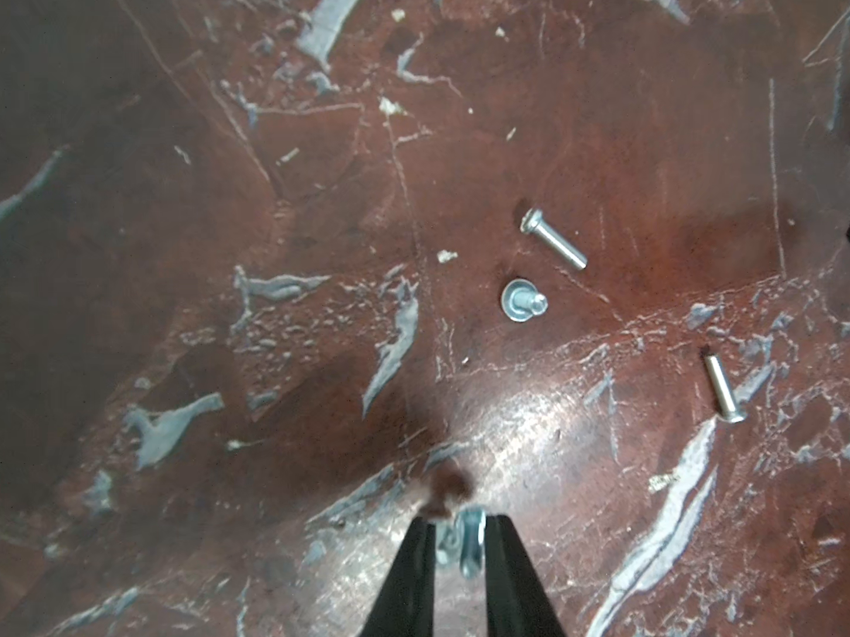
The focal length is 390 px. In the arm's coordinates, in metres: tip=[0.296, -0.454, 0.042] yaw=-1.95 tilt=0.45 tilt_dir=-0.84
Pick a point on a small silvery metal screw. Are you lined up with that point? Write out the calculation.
Small silvery metal screw: at (469, 542)
Going straight down, the gripper lands at: (442, 483)
Error right in the image ≈ 0.009 m
Error up in the image ≈ -0.019 m
Image right, in the arm's axes = (cos(yaw), sin(yaw)) = (cos(-1.95), sin(-1.95)) = (-0.370, -0.929)
Image up, in the arm's axes = (-sin(yaw), cos(yaw)) = (0.929, -0.370)
Move = error right × image right + error up × image up = 0.009 × (-0.370, -0.929) + (-0.019) × (0.929, -0.370) = (-0.021, -0.001) m
Target = tip + move = (0.296, -0.454) + (-0.021, -0.001) = (0.275, -0.455) m
Length of the move = √((-0.021)² + (-0.001)²) = 0.021 m
Lined up (within 0.02 m)? 0.021 ≥ 0.02, so no
